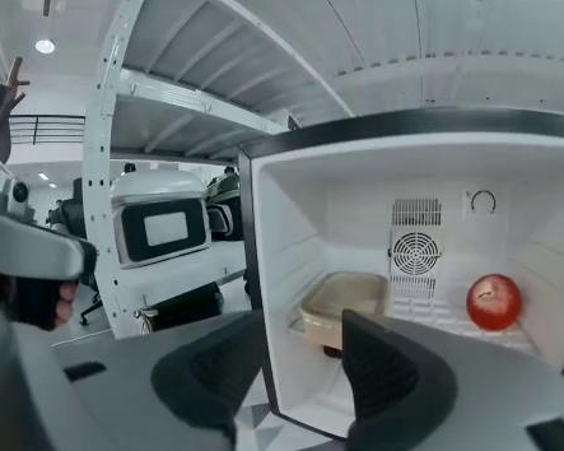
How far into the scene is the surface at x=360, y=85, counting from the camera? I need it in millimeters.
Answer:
2127
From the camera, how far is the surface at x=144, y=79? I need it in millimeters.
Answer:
299
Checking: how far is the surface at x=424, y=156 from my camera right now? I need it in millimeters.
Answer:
149
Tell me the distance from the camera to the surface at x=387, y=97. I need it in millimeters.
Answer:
2562
